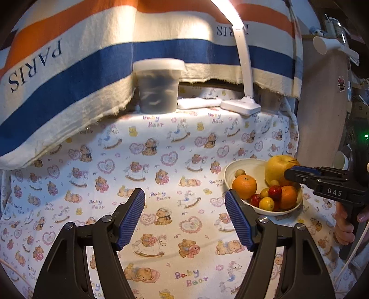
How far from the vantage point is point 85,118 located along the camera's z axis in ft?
0.57

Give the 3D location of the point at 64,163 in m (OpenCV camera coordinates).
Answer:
(-0.241, 0.020, 0.212)

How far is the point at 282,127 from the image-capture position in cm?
37.8

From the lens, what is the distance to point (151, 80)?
0.23 metres

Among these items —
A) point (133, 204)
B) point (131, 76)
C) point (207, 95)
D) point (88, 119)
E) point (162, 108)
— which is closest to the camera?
point (133, 204)

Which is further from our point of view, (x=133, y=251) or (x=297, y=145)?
(x=297, y=145)

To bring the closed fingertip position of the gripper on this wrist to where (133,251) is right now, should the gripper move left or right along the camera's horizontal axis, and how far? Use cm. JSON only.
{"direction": "left", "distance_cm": 7.0}

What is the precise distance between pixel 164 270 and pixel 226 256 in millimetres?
86

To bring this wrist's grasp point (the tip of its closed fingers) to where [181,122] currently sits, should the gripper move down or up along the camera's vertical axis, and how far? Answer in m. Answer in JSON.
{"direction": "up", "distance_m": 0.095}

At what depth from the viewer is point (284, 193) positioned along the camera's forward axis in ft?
0.68

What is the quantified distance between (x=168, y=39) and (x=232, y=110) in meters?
0.23

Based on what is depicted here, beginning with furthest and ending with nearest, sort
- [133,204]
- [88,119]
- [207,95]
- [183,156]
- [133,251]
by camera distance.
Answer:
[207,95], [183,156], [88,119], [133,251], [133,204]

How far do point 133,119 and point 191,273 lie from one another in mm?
261

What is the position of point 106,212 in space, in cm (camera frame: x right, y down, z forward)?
(-14.0, 10.7, 21.3)

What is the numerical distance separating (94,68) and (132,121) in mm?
117

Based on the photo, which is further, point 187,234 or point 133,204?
point 187,234

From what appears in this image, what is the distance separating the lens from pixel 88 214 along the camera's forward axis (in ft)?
0.66

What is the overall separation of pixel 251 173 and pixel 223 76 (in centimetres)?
29.3

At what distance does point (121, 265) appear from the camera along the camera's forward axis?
5.18 inches

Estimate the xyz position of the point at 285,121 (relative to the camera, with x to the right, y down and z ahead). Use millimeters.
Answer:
(349, -113, 384)

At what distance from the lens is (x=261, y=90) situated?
1.200 ft

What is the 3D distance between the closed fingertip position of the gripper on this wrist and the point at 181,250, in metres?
0.11

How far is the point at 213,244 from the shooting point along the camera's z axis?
0.567 ft

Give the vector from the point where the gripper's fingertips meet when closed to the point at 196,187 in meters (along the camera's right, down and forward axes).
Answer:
(0.028, 0.037, 0.164)

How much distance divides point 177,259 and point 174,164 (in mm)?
191

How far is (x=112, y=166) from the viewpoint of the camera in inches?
10.05

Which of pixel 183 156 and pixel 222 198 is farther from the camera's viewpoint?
pixel 183 156
